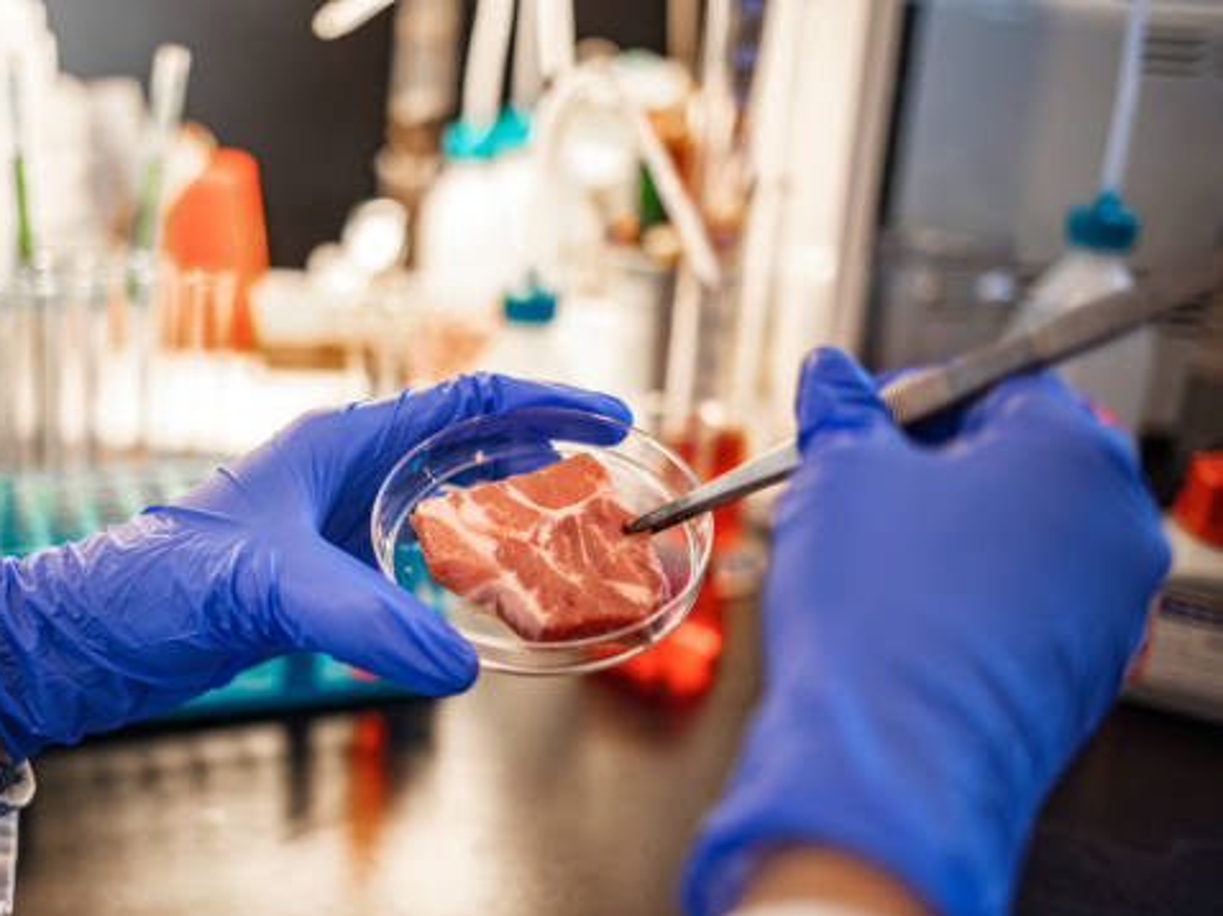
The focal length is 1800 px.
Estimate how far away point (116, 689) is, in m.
0.54
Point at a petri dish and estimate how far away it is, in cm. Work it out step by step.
Position in the image: (523, 456)
Edge pixels: (377, 495), (707, 556)
Size in pixels = sqrt((707 - 377)**2 + (556 - 495)**2) = 336 px
Actual size ~ 10.3 cm
Distance from the camera = focal length * actual size / size in pixels = 1800 * 10.3 / 336 = 55.2 cm
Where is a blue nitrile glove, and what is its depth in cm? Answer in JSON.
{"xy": [223, 579], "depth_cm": 51.2}
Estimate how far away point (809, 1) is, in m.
0.79
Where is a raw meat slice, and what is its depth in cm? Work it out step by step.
Position in the image: (543, 551)
Edge pixels: (413, 520), (666, 582)
Size in pixels = sqrt((666 - 413)**2 + (582 - 520)**2) = 260 px
Actual size ~ 7.6 cm
Distance from the camera = focal length * actual size / size in pixels = 1800 * 7.6 / 260 = 52.6 cm
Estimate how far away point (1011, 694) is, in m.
0.41
